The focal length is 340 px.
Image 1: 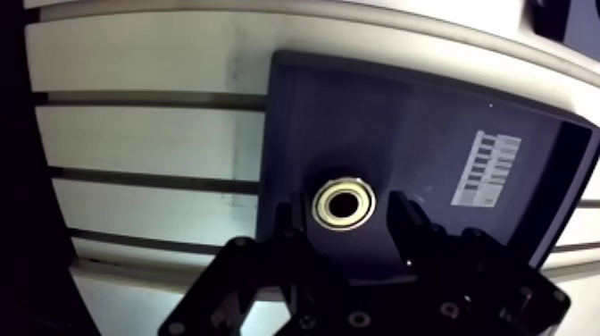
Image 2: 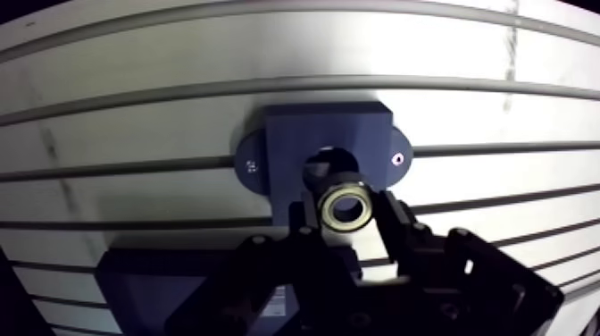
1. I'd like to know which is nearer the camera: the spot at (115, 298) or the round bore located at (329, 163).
the round bore located at (329, 163)
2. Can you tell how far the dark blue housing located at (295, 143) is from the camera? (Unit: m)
0.199 m
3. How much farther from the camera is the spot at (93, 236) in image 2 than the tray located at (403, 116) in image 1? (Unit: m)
0.086 m
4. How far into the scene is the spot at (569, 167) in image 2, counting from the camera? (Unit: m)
0.244 m
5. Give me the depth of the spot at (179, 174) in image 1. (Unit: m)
0.187 m
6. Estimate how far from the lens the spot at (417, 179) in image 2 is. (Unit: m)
0.241 m
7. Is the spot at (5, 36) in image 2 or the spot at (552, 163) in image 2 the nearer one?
the spot at (5, 36) in image 2
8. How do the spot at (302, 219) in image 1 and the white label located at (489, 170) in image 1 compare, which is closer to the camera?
the spot at (302, 219) in image 1
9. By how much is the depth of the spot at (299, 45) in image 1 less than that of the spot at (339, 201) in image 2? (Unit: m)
0.025 m
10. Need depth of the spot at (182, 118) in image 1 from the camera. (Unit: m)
0.172 m
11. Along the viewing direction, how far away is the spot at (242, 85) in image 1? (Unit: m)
0.163 m
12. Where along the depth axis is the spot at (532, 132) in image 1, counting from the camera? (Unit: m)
0.170 m
